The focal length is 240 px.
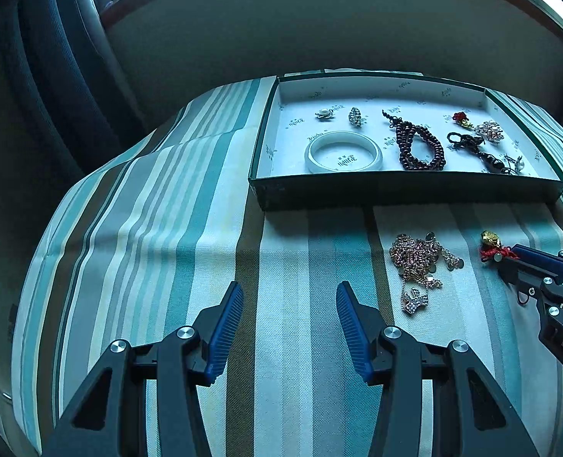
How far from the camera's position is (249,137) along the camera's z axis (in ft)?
0.832

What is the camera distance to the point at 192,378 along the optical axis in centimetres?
6.1

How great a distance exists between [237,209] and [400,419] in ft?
0.581

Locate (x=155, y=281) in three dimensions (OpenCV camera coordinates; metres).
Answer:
(-0.099, 0.042, 0.163)

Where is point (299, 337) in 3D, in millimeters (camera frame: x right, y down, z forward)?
(10, 62, 125)

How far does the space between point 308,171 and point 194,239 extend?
111 mm

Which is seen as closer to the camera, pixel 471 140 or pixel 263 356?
pixel 263 356

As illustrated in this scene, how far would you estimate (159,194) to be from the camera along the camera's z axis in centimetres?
22.4

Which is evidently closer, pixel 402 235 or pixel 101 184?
pixel 402 235

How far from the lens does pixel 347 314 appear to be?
0.319ft

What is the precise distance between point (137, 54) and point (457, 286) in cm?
91.9

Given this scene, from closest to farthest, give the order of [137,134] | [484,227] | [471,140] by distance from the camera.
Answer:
[484,227] < [471,140] < [137,134]

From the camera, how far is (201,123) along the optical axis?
1.119 feet

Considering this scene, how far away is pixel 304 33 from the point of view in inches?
19.40

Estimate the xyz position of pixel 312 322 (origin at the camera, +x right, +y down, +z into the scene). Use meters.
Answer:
(0.018, 0.054, 0.128)

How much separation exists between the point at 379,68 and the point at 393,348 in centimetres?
77.0

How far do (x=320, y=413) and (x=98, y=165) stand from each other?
0.805m

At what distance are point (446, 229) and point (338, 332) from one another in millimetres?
109

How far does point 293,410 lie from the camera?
10.0 centimetres

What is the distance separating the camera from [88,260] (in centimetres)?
19.1

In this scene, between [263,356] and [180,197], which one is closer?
[263,356]

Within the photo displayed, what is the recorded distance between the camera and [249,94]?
1.242 feet

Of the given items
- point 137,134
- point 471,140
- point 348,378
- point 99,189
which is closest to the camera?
point 348,378
